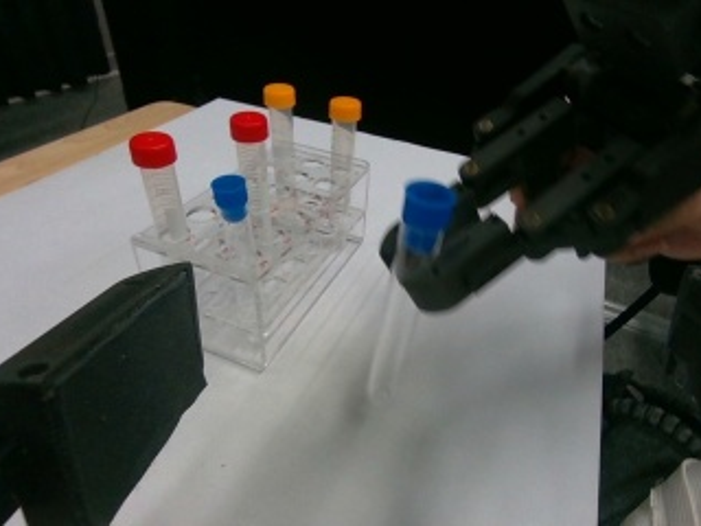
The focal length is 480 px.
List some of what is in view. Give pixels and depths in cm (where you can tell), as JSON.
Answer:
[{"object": "clear rack", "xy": [253, 329]}, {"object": "held tube", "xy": [421, 235], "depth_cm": 15.4}]

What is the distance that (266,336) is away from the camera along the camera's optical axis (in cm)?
30.8

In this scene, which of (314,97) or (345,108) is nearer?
(345,108)

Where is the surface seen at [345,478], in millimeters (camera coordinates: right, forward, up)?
(-2, 238, -108)

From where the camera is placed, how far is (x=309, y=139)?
55.9 centimetres

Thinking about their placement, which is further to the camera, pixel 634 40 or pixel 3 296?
pixel 3 296

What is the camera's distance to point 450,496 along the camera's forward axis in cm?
23.2

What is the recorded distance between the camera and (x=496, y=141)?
18.3 centimetres

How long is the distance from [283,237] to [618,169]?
18.5 centimetres

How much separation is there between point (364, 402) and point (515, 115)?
17.6 cm

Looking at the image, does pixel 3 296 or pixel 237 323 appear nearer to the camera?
pixel 237 323

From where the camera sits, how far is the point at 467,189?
0.605 ft

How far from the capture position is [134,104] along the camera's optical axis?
58.33 inches

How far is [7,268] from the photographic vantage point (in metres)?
0.357

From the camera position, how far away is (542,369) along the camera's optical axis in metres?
0.297

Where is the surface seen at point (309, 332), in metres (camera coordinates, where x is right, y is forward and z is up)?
(-0.026, 0.318, -0.046)

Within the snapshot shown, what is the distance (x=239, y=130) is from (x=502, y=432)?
22.3 centimetres

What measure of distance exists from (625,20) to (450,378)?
20.9 centimetres
